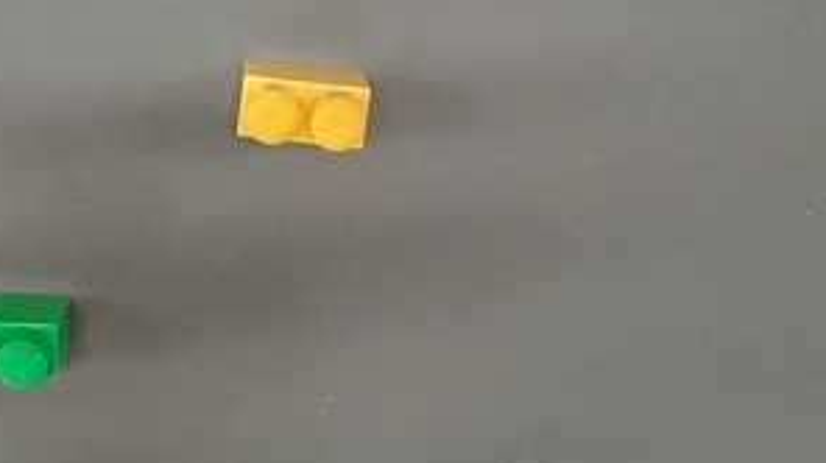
narrower than 2 in, the yellow block at (313, 107)? (Y/N)
=> Y
depth of the yellow block at (313, 107)
In inches, please. No need to be exact.
=> approx. 20 in
